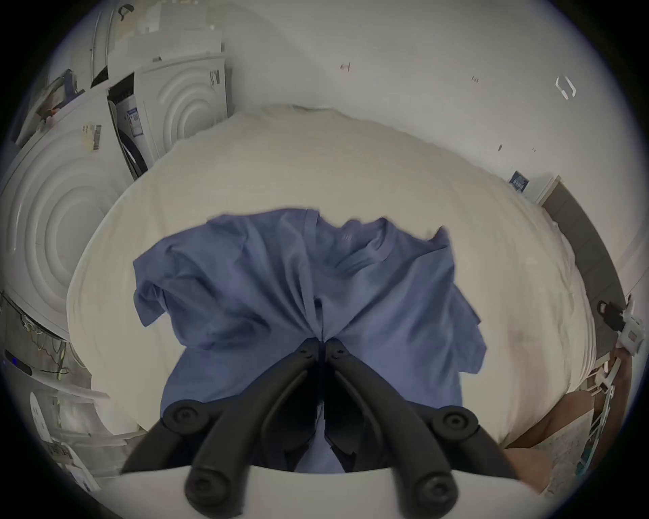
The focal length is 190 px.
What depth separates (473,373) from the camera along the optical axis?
187 mm

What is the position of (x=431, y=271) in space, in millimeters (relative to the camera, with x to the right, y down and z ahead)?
(154, 17, 248)

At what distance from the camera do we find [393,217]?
326 mm

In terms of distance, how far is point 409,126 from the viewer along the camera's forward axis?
2.585 ft

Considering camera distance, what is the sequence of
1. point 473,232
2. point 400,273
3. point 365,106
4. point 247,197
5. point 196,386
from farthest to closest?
1. point 365,106
2. point 473,232
3. point 247,197
4. point 400,273
5. point 196,386

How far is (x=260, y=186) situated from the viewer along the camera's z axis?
1.072 feet

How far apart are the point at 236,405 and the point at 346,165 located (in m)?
0.46

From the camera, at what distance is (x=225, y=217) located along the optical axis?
24.1 centimetres

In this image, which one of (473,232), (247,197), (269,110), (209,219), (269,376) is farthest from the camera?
(269,110)

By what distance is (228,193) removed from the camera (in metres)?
0.31

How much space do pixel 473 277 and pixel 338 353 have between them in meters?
0.32

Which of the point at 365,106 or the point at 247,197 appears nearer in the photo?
the point at 247,197

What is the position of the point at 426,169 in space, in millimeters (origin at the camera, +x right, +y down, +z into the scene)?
(305, -272, 485)

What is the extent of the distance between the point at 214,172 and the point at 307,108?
0.63 metres

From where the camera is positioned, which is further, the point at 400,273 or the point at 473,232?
the point at 473,232

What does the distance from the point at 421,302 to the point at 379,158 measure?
0.41 m

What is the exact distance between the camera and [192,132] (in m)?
0.57

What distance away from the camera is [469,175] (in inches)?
22.72

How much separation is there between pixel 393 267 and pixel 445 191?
354 millimetres

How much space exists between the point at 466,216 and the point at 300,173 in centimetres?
40.7

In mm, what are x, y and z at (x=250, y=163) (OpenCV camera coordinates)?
(-164, -215, 369)

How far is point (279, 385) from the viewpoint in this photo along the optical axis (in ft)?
0.21

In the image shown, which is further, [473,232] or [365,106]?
[365,106]
